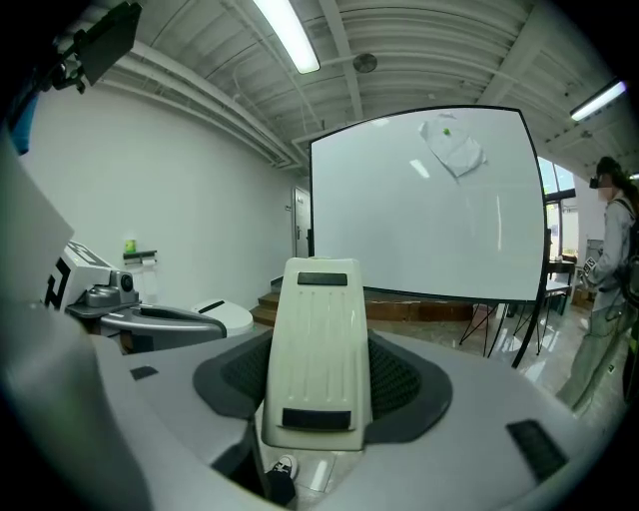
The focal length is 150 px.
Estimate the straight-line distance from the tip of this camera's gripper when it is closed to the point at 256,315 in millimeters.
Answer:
2214

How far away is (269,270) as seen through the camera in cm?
261.0

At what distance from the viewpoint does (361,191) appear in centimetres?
71.1

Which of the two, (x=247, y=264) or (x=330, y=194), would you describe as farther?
(x=247, y=264)

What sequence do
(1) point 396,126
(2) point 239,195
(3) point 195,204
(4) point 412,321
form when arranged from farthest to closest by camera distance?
(2) point 239,195 > (4) point 412,321 > (3) point 195,204 > (1) point 396,126

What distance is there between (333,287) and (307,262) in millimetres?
27

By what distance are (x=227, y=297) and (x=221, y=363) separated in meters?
2.165

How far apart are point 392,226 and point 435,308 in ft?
5.670

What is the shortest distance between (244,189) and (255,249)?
937 mm

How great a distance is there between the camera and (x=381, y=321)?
184.5cm

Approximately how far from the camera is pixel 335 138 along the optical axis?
746 millimetres

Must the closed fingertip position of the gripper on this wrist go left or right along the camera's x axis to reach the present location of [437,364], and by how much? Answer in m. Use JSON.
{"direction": "right", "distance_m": 0.060}

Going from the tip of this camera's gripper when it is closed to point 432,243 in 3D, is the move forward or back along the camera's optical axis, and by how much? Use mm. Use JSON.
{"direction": "forward", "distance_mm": 451}

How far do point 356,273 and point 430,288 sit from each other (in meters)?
0.677

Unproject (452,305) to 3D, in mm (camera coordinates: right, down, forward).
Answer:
(1721, 671, 1528)

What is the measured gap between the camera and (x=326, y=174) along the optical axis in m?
0.810

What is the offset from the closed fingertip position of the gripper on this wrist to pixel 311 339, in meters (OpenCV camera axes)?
(0.002, -0.002, -0.025)

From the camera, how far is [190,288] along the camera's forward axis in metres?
1.325

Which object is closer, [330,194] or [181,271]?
[330,194]

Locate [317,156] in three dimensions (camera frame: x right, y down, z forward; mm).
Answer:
(-18, -603, 832)

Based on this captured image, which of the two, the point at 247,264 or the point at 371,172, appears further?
the point at 247,264

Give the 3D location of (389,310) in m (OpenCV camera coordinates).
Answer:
(0.923, 0.750, 1.824)

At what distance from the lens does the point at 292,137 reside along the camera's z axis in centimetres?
209.3

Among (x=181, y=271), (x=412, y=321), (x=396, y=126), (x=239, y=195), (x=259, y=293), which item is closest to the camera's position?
(x=396, y=126)

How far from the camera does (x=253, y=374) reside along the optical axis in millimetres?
72

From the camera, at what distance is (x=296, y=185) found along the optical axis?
3349 millimetres

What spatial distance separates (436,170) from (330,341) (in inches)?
30.46
